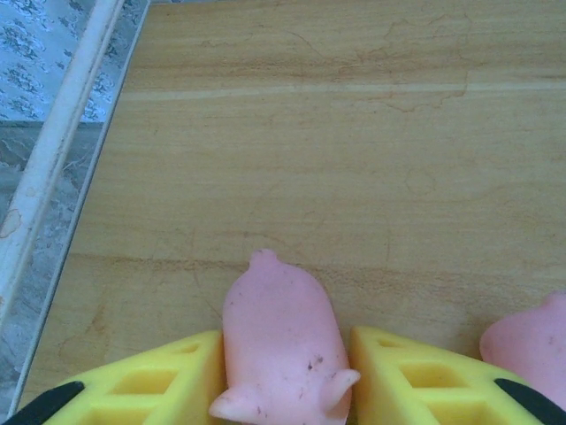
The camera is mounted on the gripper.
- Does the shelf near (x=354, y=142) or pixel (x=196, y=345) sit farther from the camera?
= shelf near (x=354, y=142)
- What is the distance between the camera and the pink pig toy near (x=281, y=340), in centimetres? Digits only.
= 8
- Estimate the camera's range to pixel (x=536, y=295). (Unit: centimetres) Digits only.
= 10
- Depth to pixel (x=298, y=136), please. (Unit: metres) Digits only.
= 0.13
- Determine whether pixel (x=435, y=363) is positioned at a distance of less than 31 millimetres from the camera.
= no
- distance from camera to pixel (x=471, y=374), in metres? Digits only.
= 0.06
